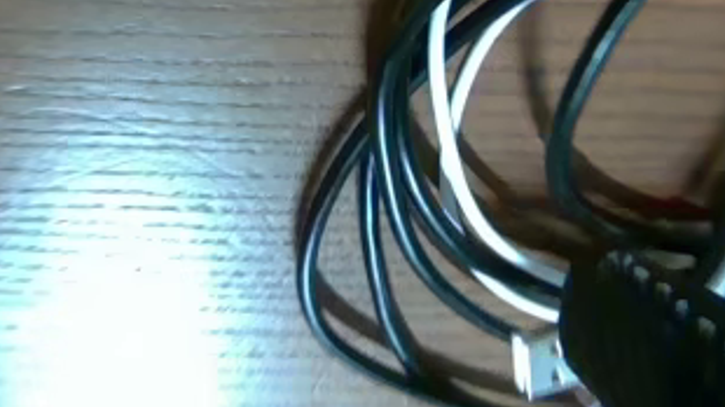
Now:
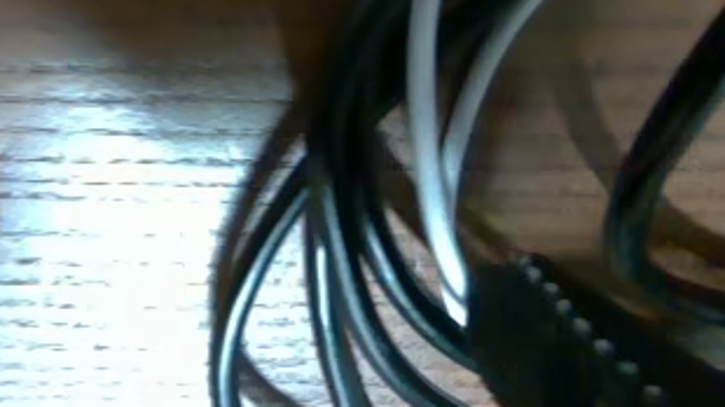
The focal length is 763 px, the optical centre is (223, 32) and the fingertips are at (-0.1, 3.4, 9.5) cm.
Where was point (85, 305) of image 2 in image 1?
[208, 226]
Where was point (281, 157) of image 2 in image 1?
[346, 125]
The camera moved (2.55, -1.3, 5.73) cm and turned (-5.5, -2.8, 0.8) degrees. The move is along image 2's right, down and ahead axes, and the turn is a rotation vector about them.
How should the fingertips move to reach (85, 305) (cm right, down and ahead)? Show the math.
Match in image 1: (208, 226)
Lens distortion: small
Without the rotation = (208, 226) rotated by (5.5, 2.8, -0.8) degrees = (247, 150)
Parallax in x = 247 − 85 = 162 px
Pixels from centre = 247 − 223 = 24 px
Depth = (focal length × move right − pixels from centre × move ahead) ÷ parallax = (763 × 2.55 − 24 × 5.73) ÷ 162 = (1945.65 − 137.52) ÷ 162 = 1808.13 ÷ 162 = 11.2 cm
Right of the camera = (x − centre x) × depth ÷ focal length = (85 − 223) × 11.2 ÷ 763 = -2.0 cm
Down from the camera = (y − centre y) × depth ÷ focal length = (305 − 32) × 11.2 ÷ 763 = 4.0 cm
Offset = (right, down, depth) − fingertips = (-2.0, 4.0, 11.2) − (-0.1, 3.4, 9.5) = (-1.9, 0.6, 1.7) cm
Would closing now pinch that exact spot? maybe
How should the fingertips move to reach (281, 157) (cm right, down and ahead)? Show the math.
Match in image 1: (346, 125)
Lens distortion: small
Without the rotation = (346, 125) rotated by (5.5, 2.8, -0.8) degrees = (384, 50)
Parallax in y = 50 − 157 = -107 px
Pixels from centre = 50 − 32 = 18 px
Depth = (focal length × move down − pixels from centre × move ahead) ÷ parallax = (763 × (-1.3) − 18 × 5.73) ÷ (-107) = (-991.9 − 103.14) ÷ (-107) = -1095.04 ÷ (-107) = 10.2 cm
Right of the camera = (x − centre x) × depth ÷ focal length = (281 − 223) × 10.2 ÷ 763 = 0.8 cm
Down from the camera = (y − centre y) × depth ÷ focal length = (157 − 32) × 10.2 ÷ 763 = 1.7 cm
Offset = (right, down, depth) − fingertips = (0.8, 1.7, 10.2) − (-0.1, 3.4, 9.5) = (0.9, -1.7, 0.7) cm
Would closing now pinch that exact spot? maybe
